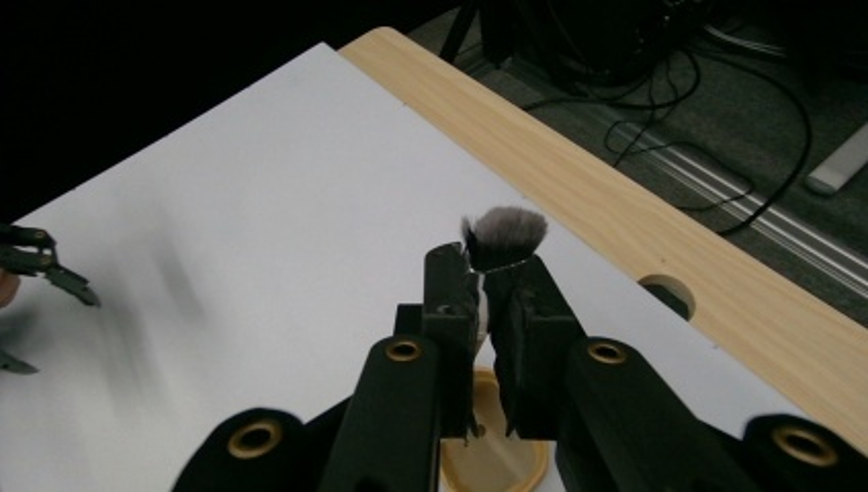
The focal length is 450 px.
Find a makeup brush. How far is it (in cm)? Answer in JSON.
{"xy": [506, 240], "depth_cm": 9.1}
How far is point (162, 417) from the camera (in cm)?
37.3
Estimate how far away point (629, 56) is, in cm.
134.8
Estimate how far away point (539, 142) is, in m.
0.489
